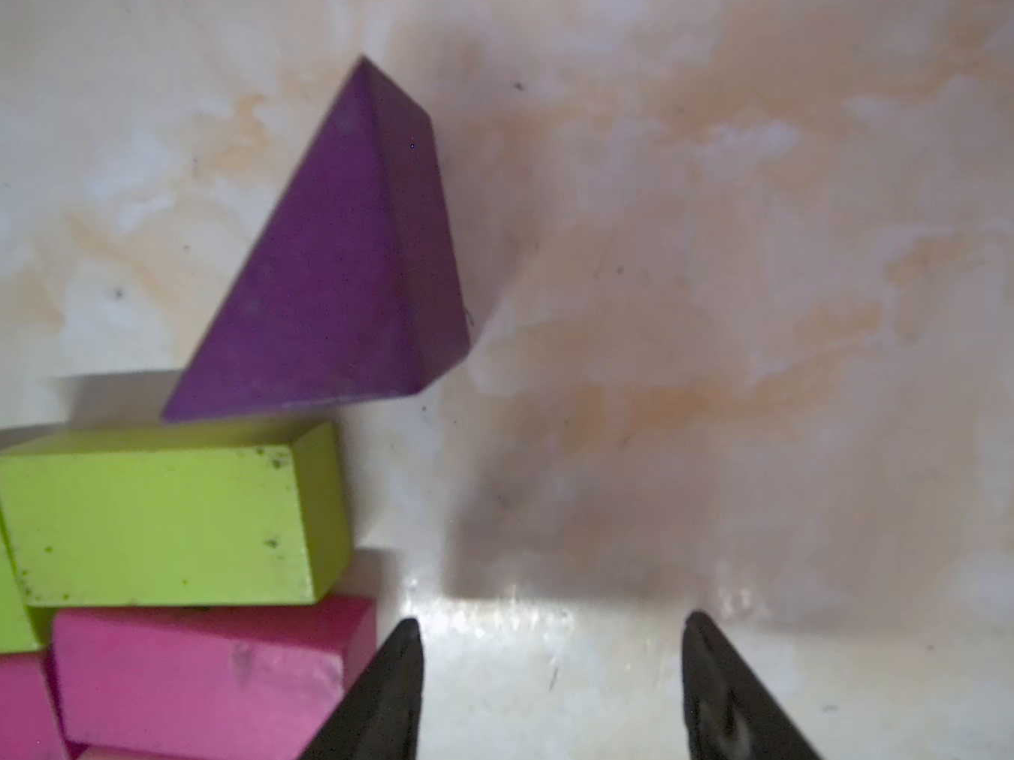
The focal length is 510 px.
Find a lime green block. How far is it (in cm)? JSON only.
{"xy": [157, 517], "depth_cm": 9.4}
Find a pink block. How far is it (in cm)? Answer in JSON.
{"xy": [217, 686], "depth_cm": 10.0}
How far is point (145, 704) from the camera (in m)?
0.101
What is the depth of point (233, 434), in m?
0.096
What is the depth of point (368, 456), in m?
0.105
